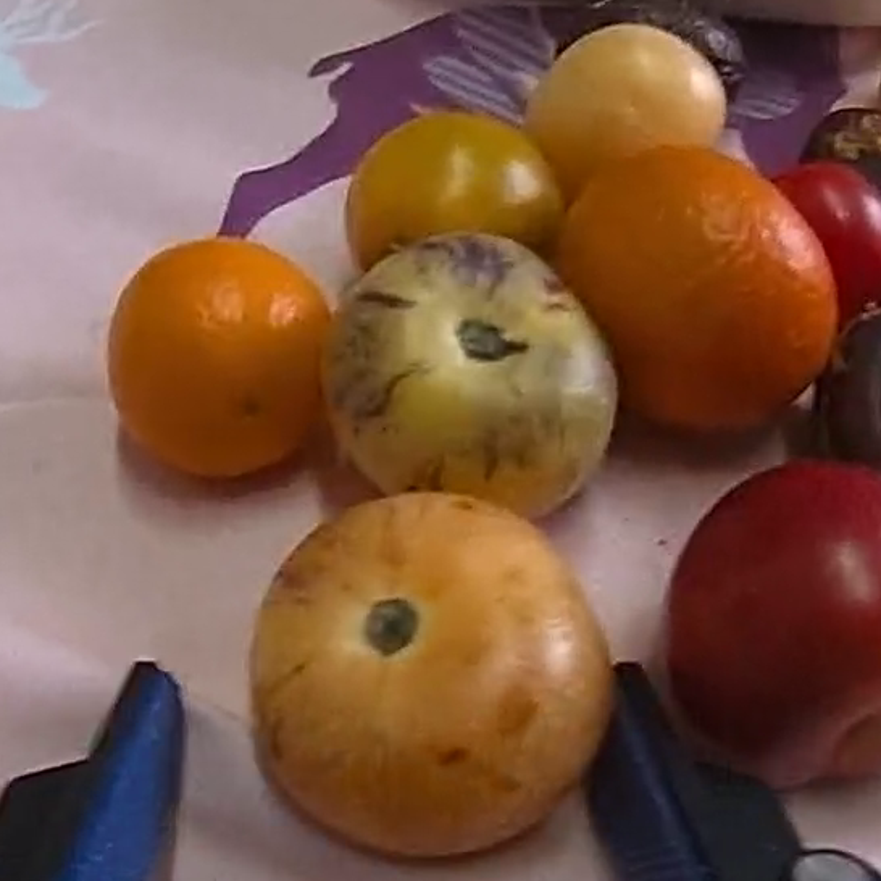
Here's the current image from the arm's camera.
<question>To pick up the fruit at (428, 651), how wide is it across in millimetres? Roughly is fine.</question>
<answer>41 millimeters</answer>
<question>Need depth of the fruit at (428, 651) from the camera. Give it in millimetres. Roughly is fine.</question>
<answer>106 millimeters</answer>
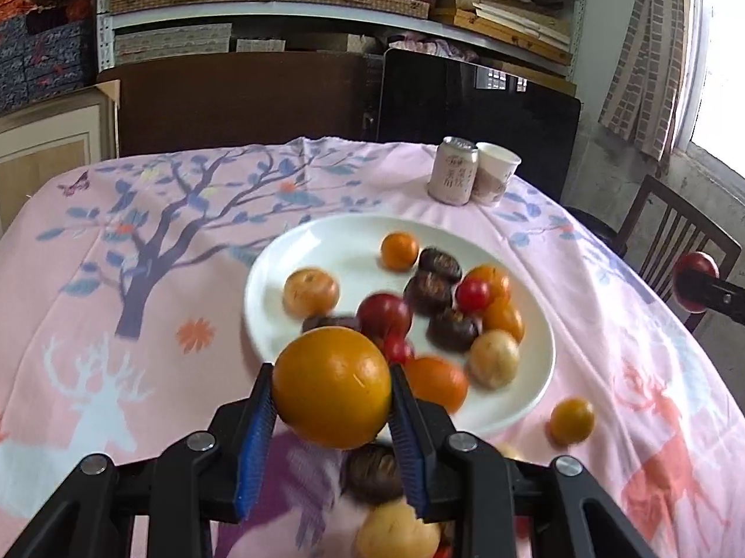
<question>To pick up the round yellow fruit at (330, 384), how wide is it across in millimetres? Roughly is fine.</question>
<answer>35 millimeters</answer>
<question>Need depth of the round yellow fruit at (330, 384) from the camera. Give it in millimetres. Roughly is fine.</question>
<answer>97 millimeters</answer>
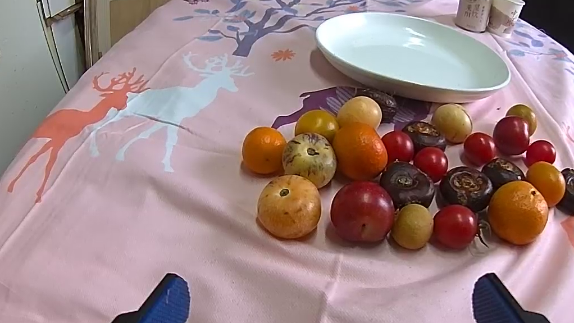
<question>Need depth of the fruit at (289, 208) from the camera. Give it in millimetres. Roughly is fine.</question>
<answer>216 millimeters</answer>
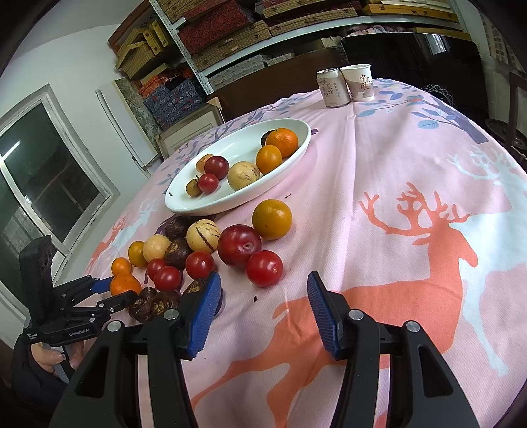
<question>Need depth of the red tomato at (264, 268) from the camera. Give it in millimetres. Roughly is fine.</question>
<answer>149 millimeters</answer>
